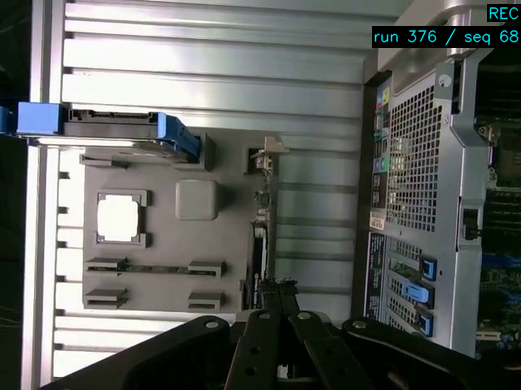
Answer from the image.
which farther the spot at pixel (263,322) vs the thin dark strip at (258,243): the thin dark strip at (258,243)
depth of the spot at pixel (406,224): 27.1 centimetres
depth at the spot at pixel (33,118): 20.3 centimetres
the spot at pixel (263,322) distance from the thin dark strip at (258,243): 18.6 centimetres
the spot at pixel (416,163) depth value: 25.7 centimetres
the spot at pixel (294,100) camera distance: 36.5 centimetres
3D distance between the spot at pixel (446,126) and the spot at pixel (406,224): 8.9 centimetres
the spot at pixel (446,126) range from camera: 21.9 centimetres
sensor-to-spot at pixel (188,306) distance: 34.3 centimetres
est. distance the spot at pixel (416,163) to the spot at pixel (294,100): 16.2 centimetres
